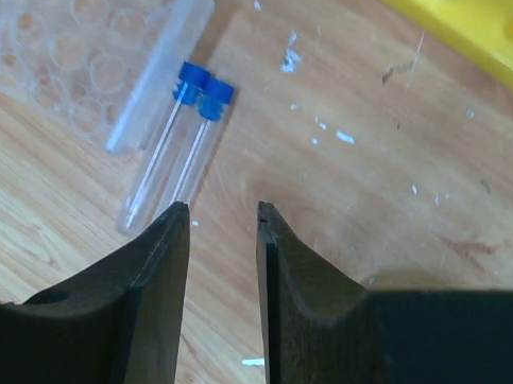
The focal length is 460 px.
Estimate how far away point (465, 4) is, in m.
0.179
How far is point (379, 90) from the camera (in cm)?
20.0
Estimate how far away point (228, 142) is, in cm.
20.8
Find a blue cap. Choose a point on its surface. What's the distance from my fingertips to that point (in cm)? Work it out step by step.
Where the fingertips would meet: at (222, 214), depth: about 14.9 cm
Blue cap: at (218, 90), depth: about 19.7 cm
Forward = object depth - fingertip depth = 19.7 - 14.9 = 4.8 cm
Right of the fingertips: about -0.4 cm
Down from the fingertips: about -4.7 cm
Straight-line distance = sqrt(forward^2 + right^2 + down^2) = sqrt(4.8^2 + (-0.4)^2 + (-4.7)^2) = 6.7 cm
